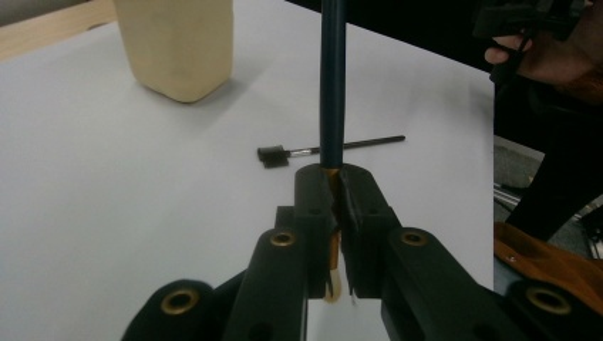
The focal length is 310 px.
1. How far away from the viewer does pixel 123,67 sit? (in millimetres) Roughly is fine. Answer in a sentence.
Measured from the camera, pixel 123,67 is 334 mm away.
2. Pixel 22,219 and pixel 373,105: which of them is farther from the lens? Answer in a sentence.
From the camera's viewpoint, the farther of pixel 22,219 and pixel 373,105 is pixel 373,105.
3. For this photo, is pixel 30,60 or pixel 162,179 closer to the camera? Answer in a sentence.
Looking at pixel 30,60 and pixel 162,179, what sits nearer the lens is pixel 162,179.
